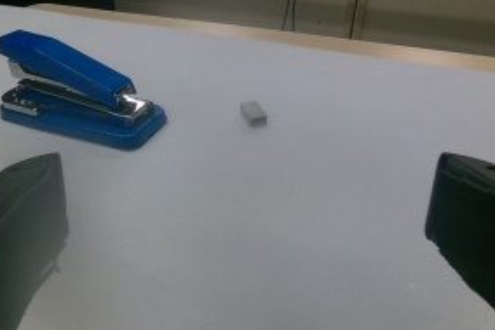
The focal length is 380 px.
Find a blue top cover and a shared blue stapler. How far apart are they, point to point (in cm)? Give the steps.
Blue top cover: at (53, 60), depth ≈ 26.8 cm
Shared blue stapler: at (70, 100), depth ≈ 27.8 cm
Gap across the image ≈ 2.9 cm
Depth gap = 27.8 - 26.8 = 1.0 cm
Straight-line distance = sqrt(gap across the image^2 + depth gap^2) = sqrt(2.9^2 + 1.0^2) = 3.1 cm
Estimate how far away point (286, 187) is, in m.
0.224
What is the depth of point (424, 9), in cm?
128.5
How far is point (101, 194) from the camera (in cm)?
22.5
